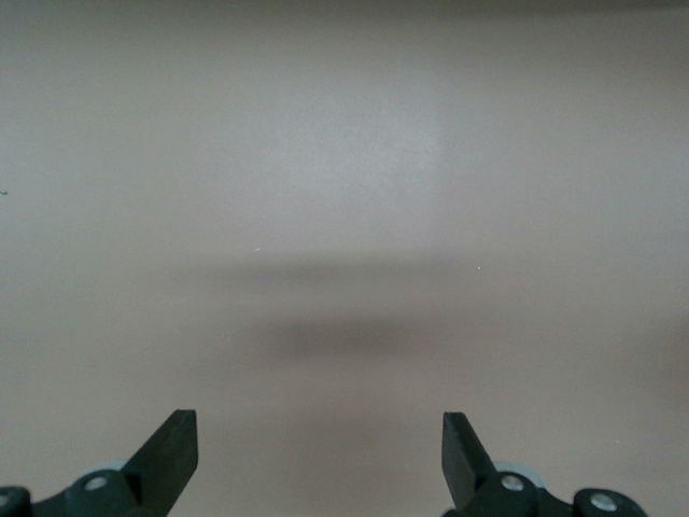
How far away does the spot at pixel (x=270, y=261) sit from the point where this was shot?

I'd estimate 0.519 m.

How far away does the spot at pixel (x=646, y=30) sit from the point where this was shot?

I'd estimate 0.483 m.

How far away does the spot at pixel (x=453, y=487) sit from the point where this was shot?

I'd estimate 0.134 m.

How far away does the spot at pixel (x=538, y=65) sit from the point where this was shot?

I'd estimate 0.488 m.

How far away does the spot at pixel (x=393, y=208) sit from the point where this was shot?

I'd estimate 0.511 m.

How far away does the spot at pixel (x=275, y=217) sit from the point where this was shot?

I'd estimate 0.512 m.

